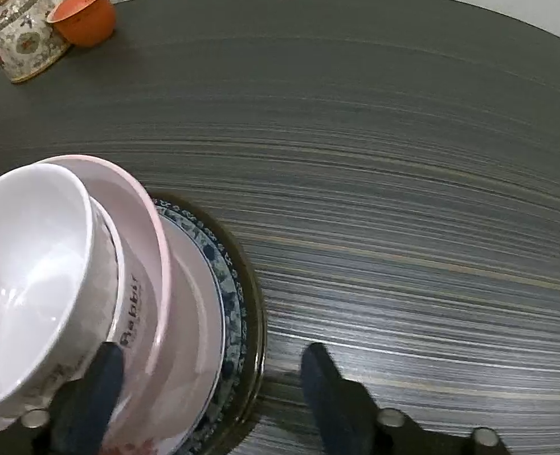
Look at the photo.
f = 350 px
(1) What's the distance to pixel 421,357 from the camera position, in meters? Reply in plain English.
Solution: The z-distance from the camera to pixel 421,357 is 0.190 meters.
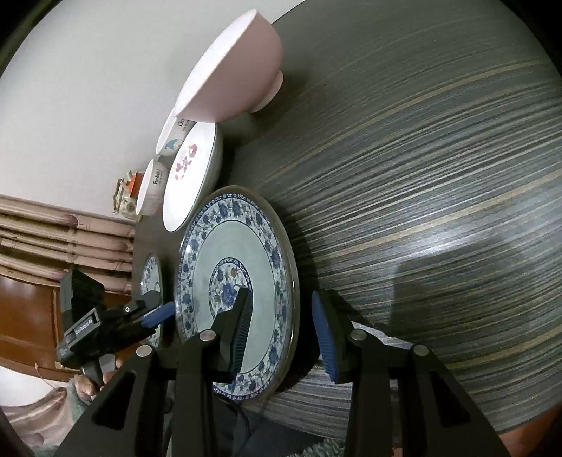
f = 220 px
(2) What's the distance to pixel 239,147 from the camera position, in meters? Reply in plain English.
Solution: The z-distance from the camera to pixel 239,147 is 0.227 meters.
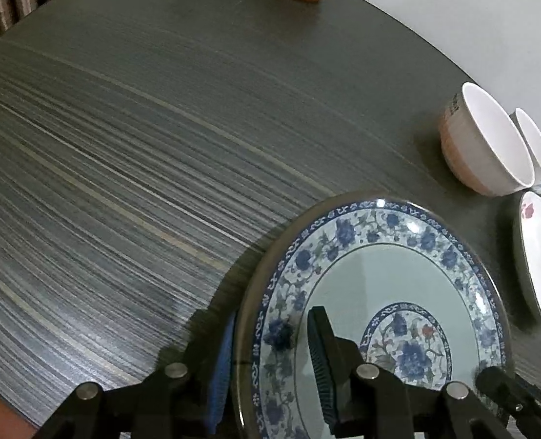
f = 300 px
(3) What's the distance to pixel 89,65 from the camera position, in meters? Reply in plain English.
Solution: The z-distance from the camera to pixel 89,65 is 0.176 meters.
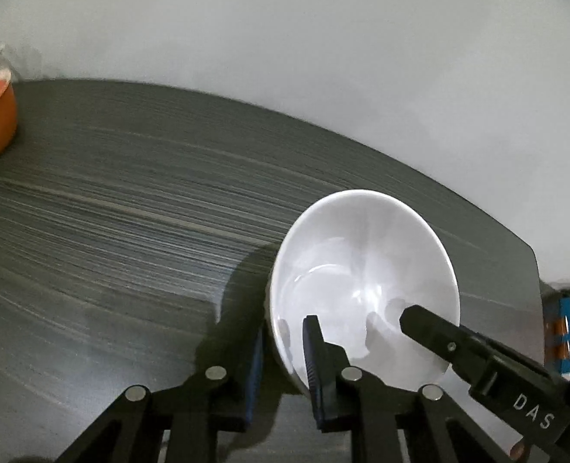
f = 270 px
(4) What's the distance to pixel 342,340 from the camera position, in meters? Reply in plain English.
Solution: The z-distance from the camera to pixel 342,340 is 0.152 meters.
